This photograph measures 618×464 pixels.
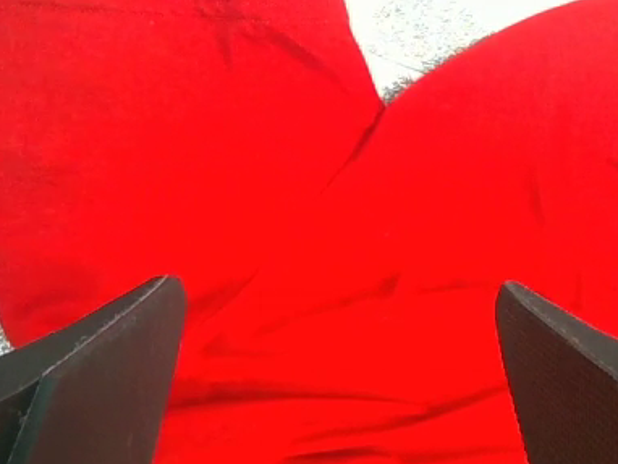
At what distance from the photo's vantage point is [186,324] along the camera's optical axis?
0.897 ft

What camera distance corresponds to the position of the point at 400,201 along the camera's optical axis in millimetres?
302

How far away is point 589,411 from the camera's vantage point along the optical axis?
91 millimetres

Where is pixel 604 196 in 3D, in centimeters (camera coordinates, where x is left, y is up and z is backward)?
(-16.9, 2.0, -35.3)

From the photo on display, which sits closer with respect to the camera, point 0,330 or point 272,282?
point 0,330

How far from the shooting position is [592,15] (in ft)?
1.107

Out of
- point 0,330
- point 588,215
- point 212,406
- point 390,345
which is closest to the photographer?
point 0,330

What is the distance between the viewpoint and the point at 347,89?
0.288 meters

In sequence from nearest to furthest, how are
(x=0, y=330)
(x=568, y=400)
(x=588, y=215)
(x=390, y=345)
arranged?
1. (x=568, y=400)
2. (x=0, y=330)
3. (x=390, y=345)
4. (x=588, y=215)

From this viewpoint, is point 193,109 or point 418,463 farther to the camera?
point 418,463

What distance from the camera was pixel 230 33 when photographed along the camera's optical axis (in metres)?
0.266

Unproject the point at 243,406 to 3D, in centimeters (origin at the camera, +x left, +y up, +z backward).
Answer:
(2.9, -7.7, -28.4)

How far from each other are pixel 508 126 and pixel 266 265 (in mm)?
146

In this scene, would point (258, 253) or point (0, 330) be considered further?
point (258, 253)

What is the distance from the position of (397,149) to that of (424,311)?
3.27 inches

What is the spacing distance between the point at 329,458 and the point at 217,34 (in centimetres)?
20.1

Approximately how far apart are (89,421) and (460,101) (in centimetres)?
25.3

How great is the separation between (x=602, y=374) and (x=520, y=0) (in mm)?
280

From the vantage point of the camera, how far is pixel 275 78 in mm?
275

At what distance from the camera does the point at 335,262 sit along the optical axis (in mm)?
294

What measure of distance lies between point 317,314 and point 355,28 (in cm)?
13.3

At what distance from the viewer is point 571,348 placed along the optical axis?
9.9 centimetres

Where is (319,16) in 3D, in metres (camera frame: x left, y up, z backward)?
(-0.005, 0.095, -0.279)
